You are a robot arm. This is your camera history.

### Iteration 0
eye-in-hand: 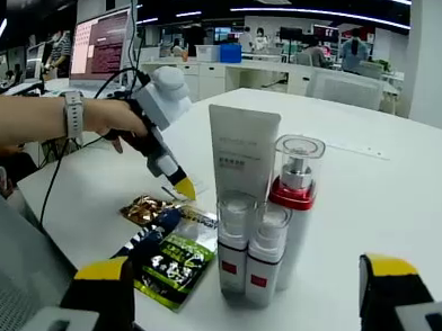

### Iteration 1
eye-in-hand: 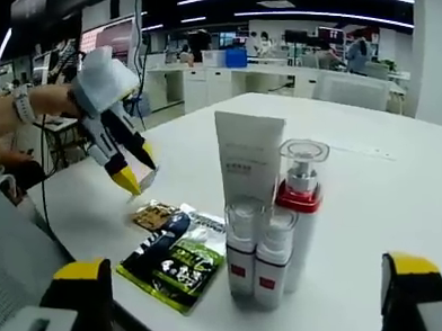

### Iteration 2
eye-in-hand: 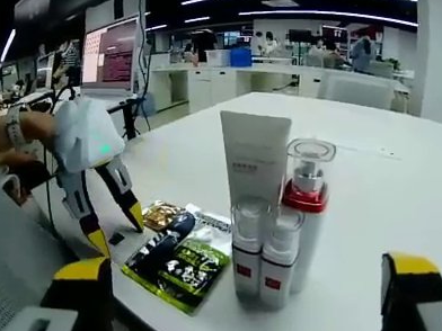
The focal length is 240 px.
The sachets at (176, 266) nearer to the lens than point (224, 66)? yes
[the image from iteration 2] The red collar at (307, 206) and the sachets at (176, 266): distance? about 7.2 in
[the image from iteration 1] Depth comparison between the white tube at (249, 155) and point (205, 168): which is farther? point (205, 168)
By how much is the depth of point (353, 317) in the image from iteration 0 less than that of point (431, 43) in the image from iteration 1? 49.8 in
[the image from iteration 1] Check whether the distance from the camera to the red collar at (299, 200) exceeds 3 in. yes
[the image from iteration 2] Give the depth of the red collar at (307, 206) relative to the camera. about 6.8 in
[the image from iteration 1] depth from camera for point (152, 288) about 9.5 in
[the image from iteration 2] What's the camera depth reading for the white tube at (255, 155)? about 7.5 in
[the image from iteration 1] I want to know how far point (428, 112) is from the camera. about 70.0 in
